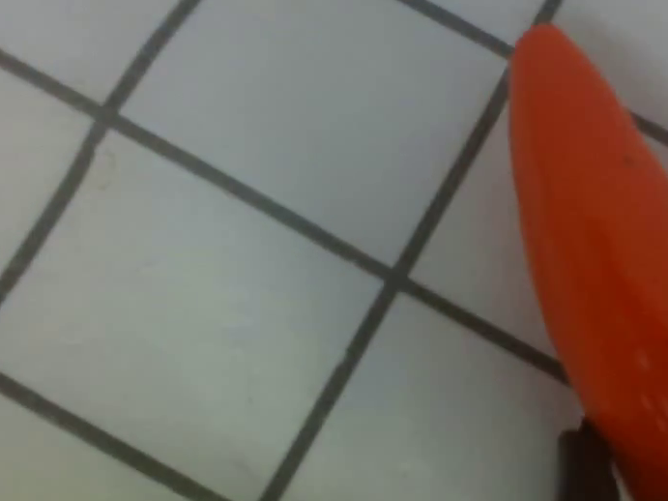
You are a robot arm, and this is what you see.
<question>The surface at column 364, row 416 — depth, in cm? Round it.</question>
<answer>The depth of the surface at column 364, row 416 is 13 centimeters.</answer>
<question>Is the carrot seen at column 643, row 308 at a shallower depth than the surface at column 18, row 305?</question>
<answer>yes</answer>
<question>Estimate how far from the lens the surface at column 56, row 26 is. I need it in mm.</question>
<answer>The surface at column 56, row 26 is at a depth of 148 millimeters.</answer>
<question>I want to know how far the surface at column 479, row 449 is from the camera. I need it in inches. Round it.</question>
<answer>Looking through the camera, the surface at column 479, row 449 is about 5 inches away.</answer>
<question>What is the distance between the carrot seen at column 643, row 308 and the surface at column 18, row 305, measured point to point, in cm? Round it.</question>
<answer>The segment joining the carrot seen at column 643, row 308 and the surface at column 18, row 305 has a length of 9 centimeters.</answer>
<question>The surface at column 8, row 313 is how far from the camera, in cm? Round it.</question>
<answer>The depth of the surface at column 8, row 313 is 14 centimeters.</answer>
